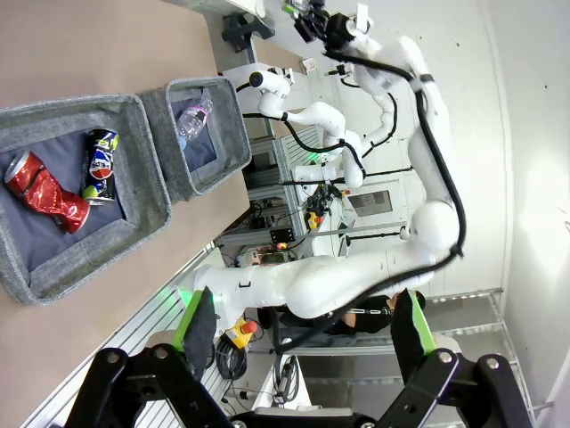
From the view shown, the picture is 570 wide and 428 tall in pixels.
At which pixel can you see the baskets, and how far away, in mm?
[156, 191], 500 mm

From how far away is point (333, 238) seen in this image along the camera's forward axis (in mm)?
2523

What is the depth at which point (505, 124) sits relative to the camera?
2969mm

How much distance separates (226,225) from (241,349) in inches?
18.23

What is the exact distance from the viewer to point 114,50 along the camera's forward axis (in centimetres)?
48.4

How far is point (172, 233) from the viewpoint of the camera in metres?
0.623

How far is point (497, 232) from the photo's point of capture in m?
3.384

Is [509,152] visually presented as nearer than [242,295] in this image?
No

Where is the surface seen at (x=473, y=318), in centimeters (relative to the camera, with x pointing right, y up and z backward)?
(234.7, -127.4, -352.6)

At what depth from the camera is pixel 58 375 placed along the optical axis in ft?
1.073

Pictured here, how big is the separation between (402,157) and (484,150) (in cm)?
99.1

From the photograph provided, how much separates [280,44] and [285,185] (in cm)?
233.1

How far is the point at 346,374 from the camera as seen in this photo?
3208 millimetres

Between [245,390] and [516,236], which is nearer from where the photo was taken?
[245,390]

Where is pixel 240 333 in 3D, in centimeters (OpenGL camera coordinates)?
(-14.8, -35.8, -95.8)

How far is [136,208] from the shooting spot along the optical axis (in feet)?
1.685

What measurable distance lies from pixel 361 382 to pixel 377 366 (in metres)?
0.262

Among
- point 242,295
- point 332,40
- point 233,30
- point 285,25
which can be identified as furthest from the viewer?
point 285,25
